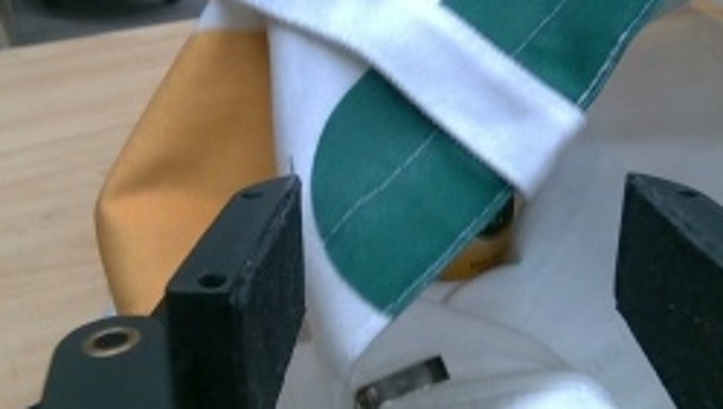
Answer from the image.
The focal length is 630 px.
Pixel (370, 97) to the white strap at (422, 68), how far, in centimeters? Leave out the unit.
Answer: 1.7
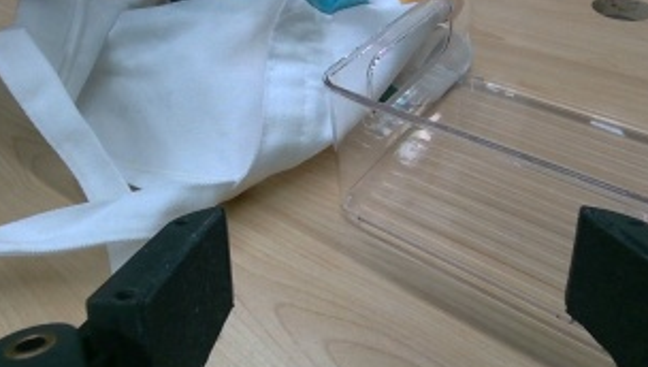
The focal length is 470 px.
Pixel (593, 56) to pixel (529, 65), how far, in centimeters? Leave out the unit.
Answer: 5.0
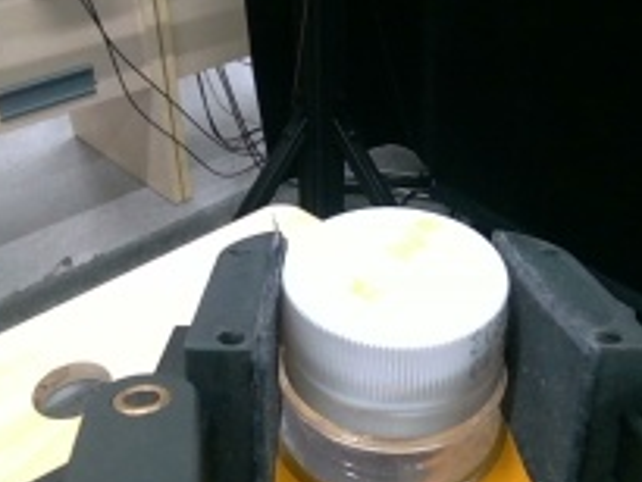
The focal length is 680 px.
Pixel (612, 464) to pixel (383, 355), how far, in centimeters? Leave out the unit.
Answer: 2.8
